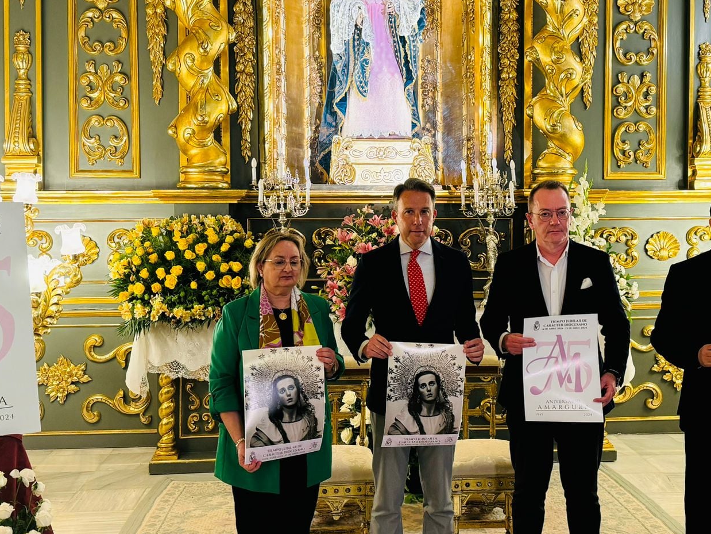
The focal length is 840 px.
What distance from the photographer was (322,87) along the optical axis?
6.58 meters

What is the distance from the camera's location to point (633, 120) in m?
6.14

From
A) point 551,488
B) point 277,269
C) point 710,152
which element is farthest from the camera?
point 710,152

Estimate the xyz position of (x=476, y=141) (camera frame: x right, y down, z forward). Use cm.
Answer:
(93, -96, 634)

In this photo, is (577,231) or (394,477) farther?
(577,231)

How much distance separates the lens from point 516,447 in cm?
325

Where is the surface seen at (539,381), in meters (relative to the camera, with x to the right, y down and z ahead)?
(0.69, 0.43, 3.14)

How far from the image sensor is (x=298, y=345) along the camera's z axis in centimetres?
305

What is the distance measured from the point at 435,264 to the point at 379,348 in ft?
1.30

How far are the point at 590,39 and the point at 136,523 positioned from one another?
4399 millimetres

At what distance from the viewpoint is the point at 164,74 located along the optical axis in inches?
239

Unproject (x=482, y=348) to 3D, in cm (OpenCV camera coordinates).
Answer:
(48, 31, 315)

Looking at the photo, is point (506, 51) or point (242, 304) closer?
point (242, 304)

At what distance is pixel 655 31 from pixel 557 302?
3.73m

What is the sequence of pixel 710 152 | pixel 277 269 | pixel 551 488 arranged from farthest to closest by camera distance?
pixel 710 152
pixel 551 488
pixel 277 269

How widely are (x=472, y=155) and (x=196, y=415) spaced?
278 cm

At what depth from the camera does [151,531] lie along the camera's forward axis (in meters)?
4.52

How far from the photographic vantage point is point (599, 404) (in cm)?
312

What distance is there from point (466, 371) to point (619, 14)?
10.7ft

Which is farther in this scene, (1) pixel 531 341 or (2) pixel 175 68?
(2) pixel 175 68

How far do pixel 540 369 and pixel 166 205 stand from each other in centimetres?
364

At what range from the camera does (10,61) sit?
606 centimetres

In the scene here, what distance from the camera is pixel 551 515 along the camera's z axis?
4589 mm
